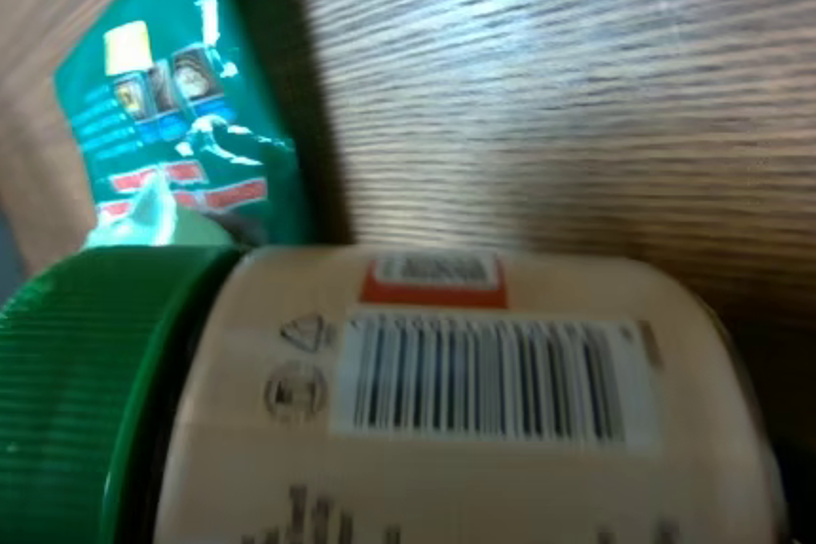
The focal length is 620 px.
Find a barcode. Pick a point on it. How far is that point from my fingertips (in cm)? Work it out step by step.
Where the fingertips would meet: pixel (398, 430), depth ≈ 9.5 cm
Barcode: pixel (471, 376), depth ≈ 6.4 cm
Forward = object depth − fingertip depth = 6.4 − 9.5 = -3.1 cm
Right of the fingertips ≈ 0.8 cm
Down from the fingertips ≈ -1.7 cm
Total distance = √(forward² + right² + down²) = √((-3.1)² + 0.8² + (-1.7)²) = 3.6 cm
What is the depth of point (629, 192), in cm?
9.9
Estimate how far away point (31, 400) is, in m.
0.065
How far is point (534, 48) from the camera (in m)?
0.103
